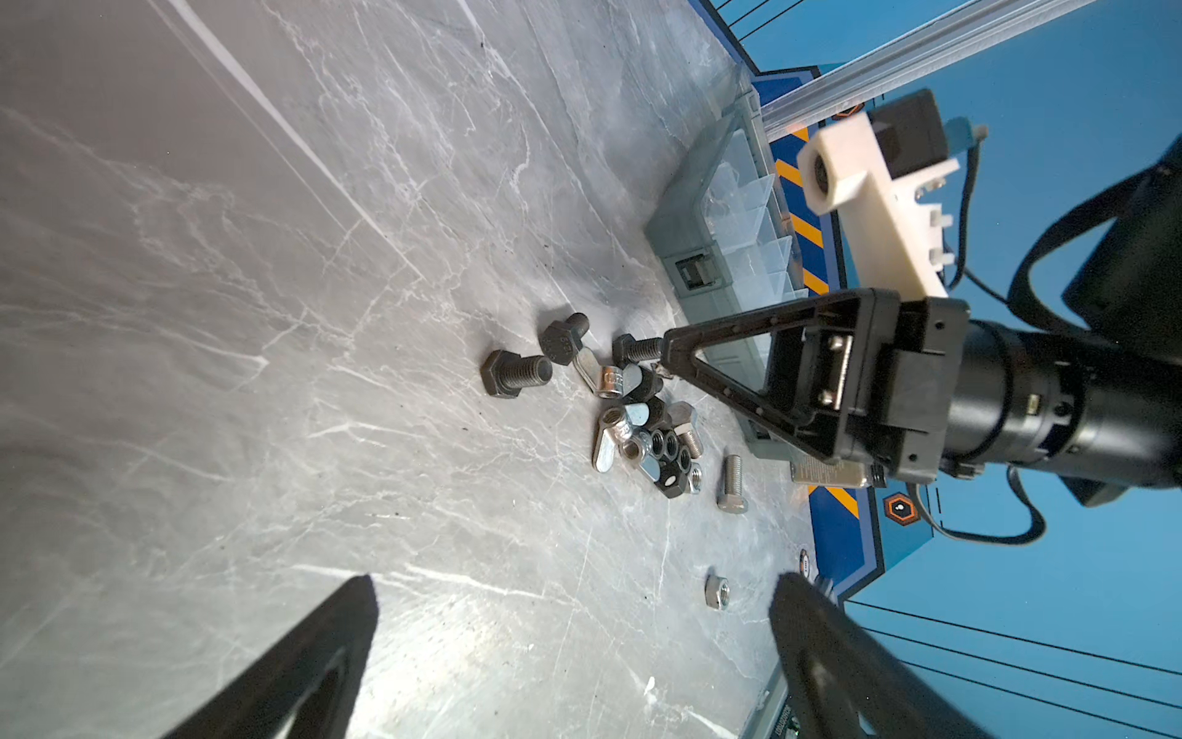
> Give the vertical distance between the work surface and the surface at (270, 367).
~0 mm
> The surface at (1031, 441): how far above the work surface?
~196 mm
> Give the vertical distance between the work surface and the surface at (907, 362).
~163 mm
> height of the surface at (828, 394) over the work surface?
~137 mm
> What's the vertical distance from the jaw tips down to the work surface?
~105 mm
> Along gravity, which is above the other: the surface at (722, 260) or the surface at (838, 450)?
the surface at (838, 450)
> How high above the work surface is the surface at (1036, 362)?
~201 mm
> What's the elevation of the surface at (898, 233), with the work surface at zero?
~164 mm
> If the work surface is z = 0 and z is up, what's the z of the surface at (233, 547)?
~0 mm
